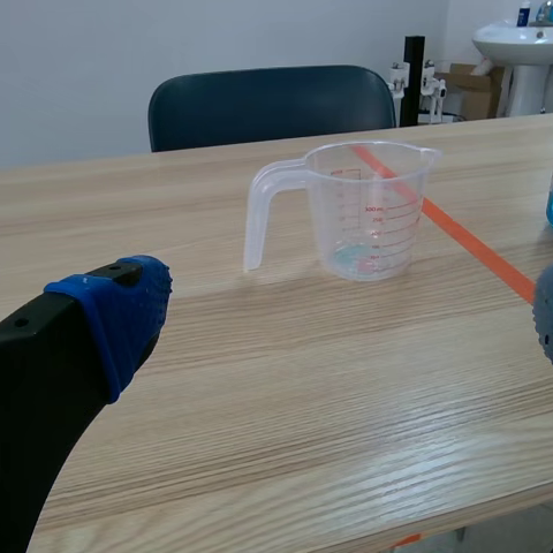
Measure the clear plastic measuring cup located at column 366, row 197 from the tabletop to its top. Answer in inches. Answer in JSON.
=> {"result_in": 3.4}
